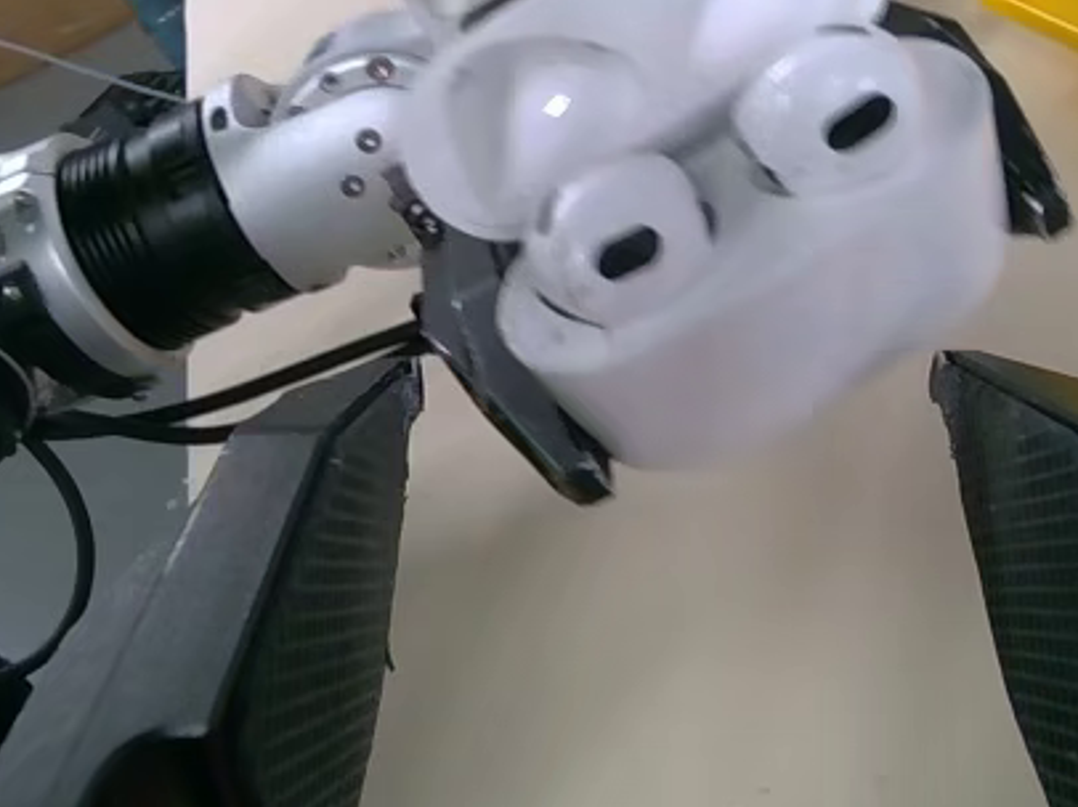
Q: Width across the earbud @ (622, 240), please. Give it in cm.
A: 2.1 cm
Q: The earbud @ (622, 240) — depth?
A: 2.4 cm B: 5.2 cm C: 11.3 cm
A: C
